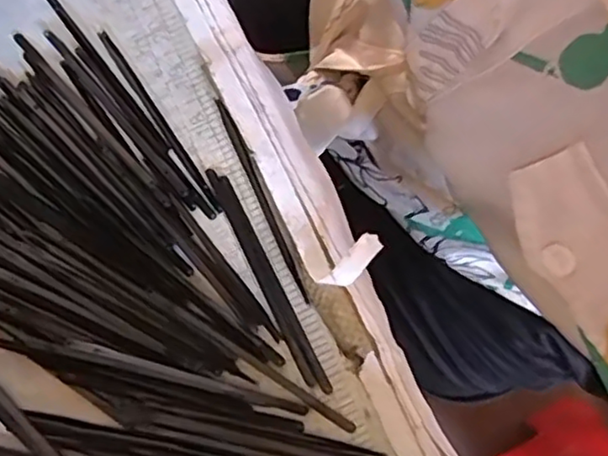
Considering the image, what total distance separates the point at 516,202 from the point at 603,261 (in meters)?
0.037

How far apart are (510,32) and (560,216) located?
6.9cm

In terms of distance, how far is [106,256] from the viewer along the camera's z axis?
0.262 meters

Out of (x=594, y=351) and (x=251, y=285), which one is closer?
(x=594, y=351)

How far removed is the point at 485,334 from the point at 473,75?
0.205m

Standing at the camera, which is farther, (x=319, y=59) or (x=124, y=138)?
(x=319, y=59)

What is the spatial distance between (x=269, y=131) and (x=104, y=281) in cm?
9.3

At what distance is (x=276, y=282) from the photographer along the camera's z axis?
0.877 feet

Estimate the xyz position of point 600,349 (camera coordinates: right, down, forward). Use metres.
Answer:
(0.107, 0.044, 0.236)

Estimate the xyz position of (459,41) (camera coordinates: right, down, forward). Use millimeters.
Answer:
(60, -72, 252)

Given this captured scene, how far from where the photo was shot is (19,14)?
0.293 metres

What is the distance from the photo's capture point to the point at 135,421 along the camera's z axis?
25.7 centimetres

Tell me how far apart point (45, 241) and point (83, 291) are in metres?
0.026

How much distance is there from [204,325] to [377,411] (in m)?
0.078

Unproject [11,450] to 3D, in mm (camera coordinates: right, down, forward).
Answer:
(-118, 89, 254)

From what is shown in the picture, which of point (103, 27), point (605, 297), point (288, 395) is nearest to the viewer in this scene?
point (605, 297)

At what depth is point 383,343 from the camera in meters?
0.258

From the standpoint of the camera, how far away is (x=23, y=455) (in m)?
0.253

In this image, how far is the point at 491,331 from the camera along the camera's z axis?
1.325 ft

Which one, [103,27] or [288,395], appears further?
[103,27]

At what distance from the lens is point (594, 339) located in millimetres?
239

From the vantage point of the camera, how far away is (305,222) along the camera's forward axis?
0.267 meters

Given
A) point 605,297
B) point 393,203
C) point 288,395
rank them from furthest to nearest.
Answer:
point 393,203
point 288,395
point 605,297
